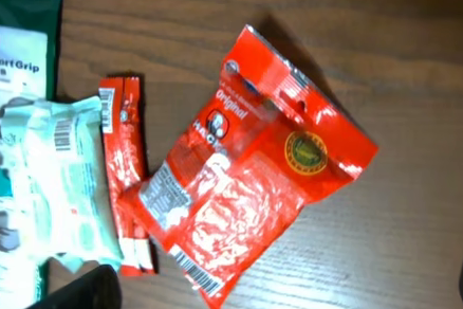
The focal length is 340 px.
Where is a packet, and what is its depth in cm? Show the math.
Position in the image: (50, 130)
Endpoints: (49, 102), (72, 269)
Span in the image = √((72 − 49)² + (269 − 102)²) = 169 px
True span ≈ 13.2 cm
Depth = focal length × true span / span in the image = 340 × 13.2 / 169 = 26.6 cm
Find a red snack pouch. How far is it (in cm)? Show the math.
Position in the image: (269, 149)
Endpoints: (162, 246), (315, 88)
Span in the image = √((315 − 162)² + (246 − 88)²) = 220 px
True span ≈ 14.5 cm
Depth = focal length × true span / span in the image = 340 × 14.5 / 220 = 22.4 cm
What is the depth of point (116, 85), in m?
0.247
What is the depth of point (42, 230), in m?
0.263
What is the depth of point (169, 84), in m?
0.248
